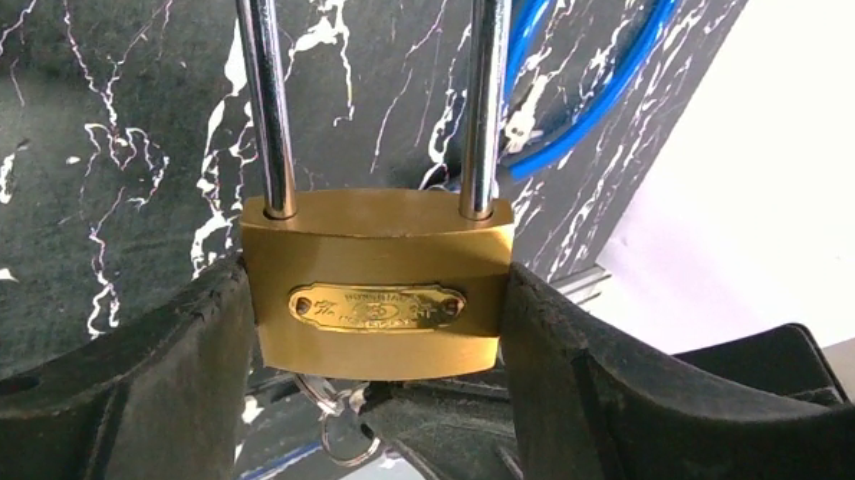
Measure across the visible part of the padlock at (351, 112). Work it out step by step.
Actual size ≈ 4.6 cm
Opposite edges: (253, 113), (498, 111)
Apparent size = √((498 - 253)² + (113 - 111)²) = 245 px
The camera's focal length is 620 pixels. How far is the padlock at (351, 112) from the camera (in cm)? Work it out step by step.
Distance from the camera = focal length · actual size / apparent size = 620 · 4.6 / 245 = 11.6 cm
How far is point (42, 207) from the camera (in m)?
0.19
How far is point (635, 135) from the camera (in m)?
0.55
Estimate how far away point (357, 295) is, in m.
0.13
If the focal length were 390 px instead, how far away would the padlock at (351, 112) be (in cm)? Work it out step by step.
Distance from the camera = focal length · actual size / apparent size = 390 · 4.6 / 245 = 7.3 cm
